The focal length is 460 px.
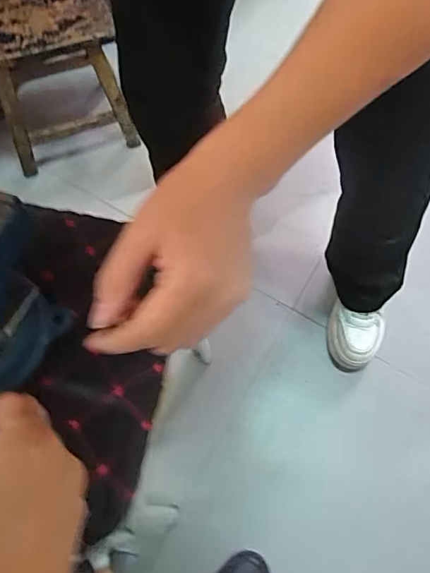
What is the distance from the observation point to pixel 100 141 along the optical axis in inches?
40.54

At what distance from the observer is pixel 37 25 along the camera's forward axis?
2.537ft

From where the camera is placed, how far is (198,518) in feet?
2.55

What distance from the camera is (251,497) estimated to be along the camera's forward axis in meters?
0.84

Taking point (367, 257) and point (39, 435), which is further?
point (367, 257)

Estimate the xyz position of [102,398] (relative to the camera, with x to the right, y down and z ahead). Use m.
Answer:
(-0.087, 0.085, 0.364)

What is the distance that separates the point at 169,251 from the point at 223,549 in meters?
0.73

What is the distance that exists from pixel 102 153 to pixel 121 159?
0.05m

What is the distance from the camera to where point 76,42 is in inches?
30.22

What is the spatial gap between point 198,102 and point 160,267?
347mm

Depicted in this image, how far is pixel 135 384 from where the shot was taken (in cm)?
37.7

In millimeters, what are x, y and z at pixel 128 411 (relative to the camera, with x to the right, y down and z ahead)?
(-68, 97, 370)

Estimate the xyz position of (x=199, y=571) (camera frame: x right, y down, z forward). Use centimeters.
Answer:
(-2.4, 44.4, 75.2)

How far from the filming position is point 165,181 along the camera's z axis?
24.0 cm

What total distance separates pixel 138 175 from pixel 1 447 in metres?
0.83

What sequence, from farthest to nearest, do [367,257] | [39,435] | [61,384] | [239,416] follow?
[239,416] → [367,257] → [61,384] → [39,435]

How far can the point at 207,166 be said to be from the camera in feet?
0.76

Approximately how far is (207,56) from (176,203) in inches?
12.87

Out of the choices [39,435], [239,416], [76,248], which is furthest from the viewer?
[239,416]

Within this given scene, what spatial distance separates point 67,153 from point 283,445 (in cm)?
77.1

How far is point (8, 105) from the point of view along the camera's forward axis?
838 millimetres

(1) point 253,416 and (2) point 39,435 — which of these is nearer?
(2) point 39,435

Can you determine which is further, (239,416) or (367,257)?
(239,416)
